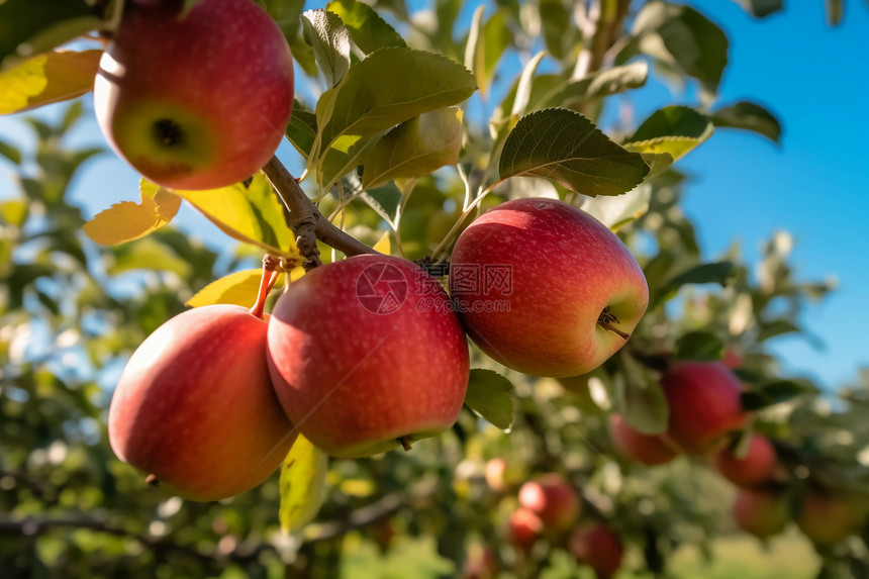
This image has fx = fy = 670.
From the ripe red apple at pixel (x=367, y=356) to the spot at pixel (x=492, y=398) it is 86 mm.
From the yellowish leaf at pixel (x=133, y=216) to the leaf at pixel (x=570, y=155) it is 175 mm.
From the spot at pixel (x=280, y=76) to the spot at pixel (x=334, y=361) it is 101 mm.
The yellowish leaf at pixel (x=133, y=216) has a depth from the camera of 261 mm.
